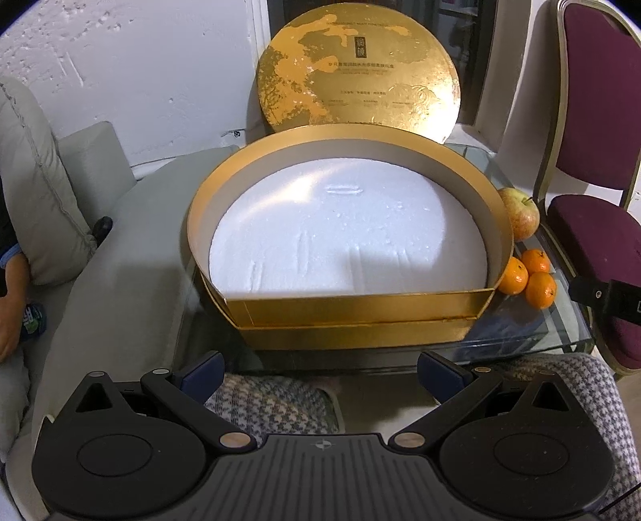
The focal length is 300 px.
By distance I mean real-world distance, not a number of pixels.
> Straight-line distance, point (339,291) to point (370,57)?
0.417 metres
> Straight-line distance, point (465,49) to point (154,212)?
0.712 metres
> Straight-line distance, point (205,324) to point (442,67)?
0.559 metres
